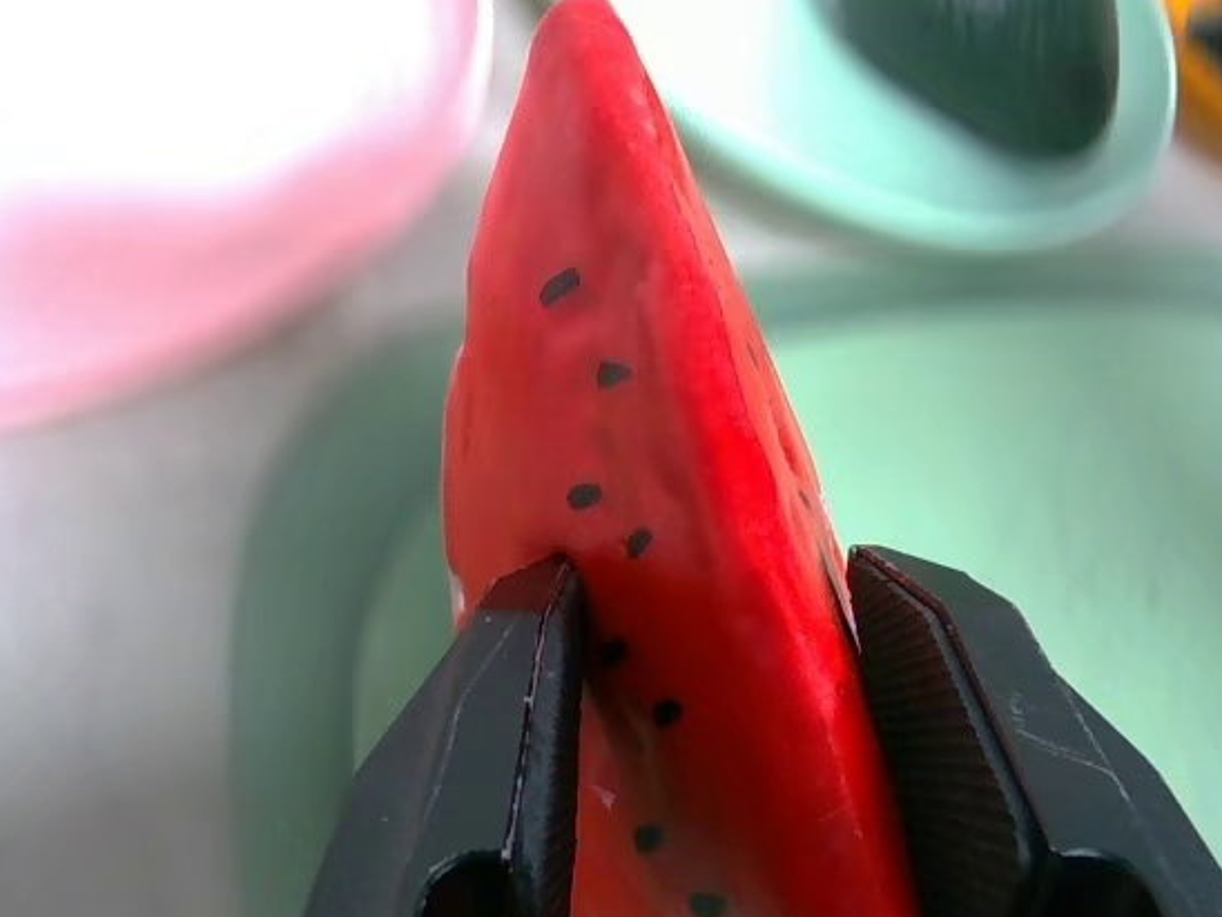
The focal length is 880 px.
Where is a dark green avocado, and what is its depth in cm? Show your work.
Position in the image: (1006, 47)
Opposite edges: (870, 61), (1118, 61)
Size in pixels = 1118 - 870 = 248 px
Real size ~ 5.9 cm
Distance = focal length * real size / size in pixels = 880 * 5.9 / 248 = 20.9 cm
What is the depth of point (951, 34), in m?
0.21
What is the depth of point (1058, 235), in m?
0.23
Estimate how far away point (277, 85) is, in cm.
16.9
